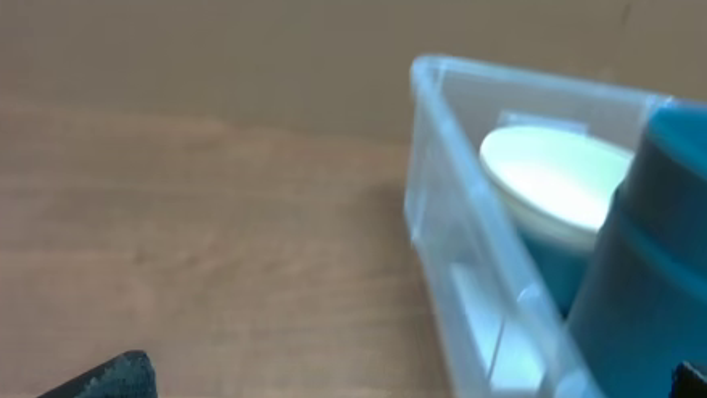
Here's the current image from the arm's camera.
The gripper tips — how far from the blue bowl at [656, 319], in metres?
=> Close to 0.104 m.
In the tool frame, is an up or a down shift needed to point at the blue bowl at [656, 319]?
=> Move the gripper down.
